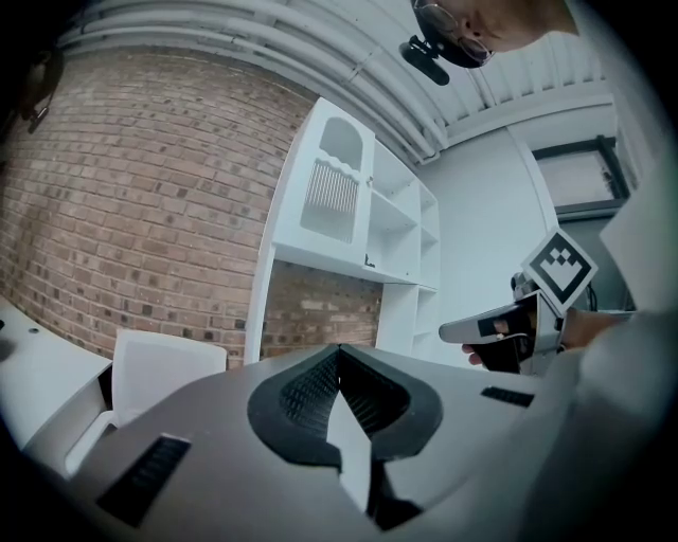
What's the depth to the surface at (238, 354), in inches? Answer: 22.1 in
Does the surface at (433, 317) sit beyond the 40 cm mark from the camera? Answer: Yep
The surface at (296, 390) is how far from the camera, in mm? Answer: 64 mm
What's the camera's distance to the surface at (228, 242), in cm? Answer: 56.4 cm
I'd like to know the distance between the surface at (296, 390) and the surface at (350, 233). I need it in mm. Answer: 479 mm
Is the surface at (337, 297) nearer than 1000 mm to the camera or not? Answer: Yep
